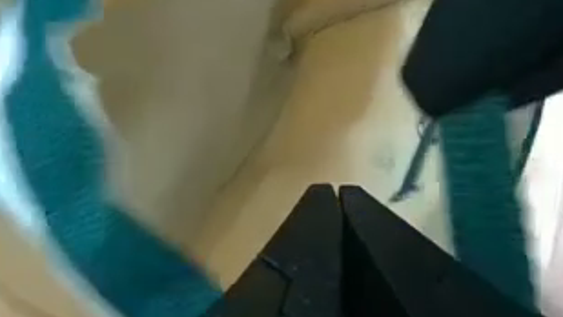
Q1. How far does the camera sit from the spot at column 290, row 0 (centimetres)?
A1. 29.3

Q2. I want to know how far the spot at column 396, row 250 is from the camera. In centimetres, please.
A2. 7.9

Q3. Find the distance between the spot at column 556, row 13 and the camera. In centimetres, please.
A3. 8.5

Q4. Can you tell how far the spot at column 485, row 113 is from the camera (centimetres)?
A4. 9.9

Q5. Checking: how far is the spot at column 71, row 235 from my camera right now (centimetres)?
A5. 9.6

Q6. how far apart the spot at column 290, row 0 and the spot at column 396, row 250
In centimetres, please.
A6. 23.3

